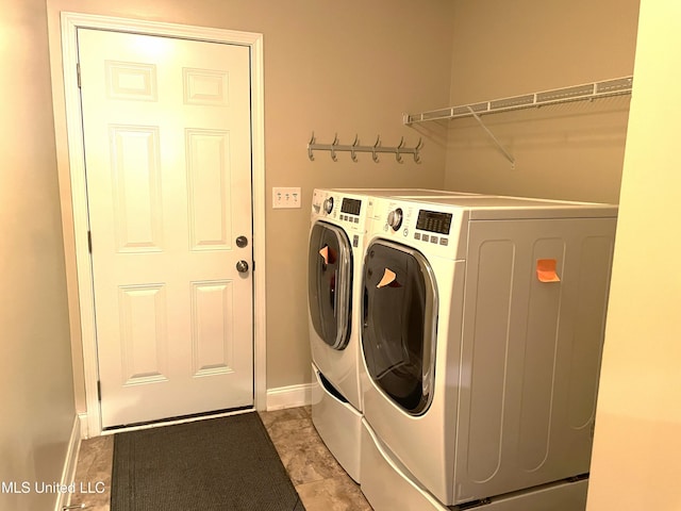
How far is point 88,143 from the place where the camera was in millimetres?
2387

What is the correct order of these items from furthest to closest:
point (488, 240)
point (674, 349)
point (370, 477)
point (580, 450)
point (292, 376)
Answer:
point (292, 376), point (370, 477), point (580, 450), point (488, 240), point (674, 349)

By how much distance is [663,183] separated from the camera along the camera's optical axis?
82cm

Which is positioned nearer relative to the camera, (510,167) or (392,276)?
(392,276)

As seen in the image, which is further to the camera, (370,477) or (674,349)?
(370,477)

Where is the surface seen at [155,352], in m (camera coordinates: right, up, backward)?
(-0.99, -0.52, -2.67)

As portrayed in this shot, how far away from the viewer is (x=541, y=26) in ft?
7.45

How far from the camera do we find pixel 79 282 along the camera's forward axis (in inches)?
97.4

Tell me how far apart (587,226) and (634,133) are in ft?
2.58

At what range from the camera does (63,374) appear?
2246 millimetres

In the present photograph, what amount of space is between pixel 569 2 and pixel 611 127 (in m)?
0.59

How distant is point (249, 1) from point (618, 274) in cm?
230

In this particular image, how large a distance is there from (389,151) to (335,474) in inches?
69.2

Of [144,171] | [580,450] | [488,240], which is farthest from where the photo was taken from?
[144,171]

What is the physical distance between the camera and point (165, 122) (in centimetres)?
249

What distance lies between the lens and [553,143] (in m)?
2.24

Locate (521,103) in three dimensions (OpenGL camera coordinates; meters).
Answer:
(0.75, 0.63, -2.07)

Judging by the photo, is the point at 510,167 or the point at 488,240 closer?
the point at 488,240

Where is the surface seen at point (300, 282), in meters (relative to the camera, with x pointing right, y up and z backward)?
(-0.23, -0.16, -2.88)

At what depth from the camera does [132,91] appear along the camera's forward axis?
242cm

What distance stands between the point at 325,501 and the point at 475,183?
1.79 meters

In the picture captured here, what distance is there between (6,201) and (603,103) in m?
2.12

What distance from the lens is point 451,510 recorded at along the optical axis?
5.25ft
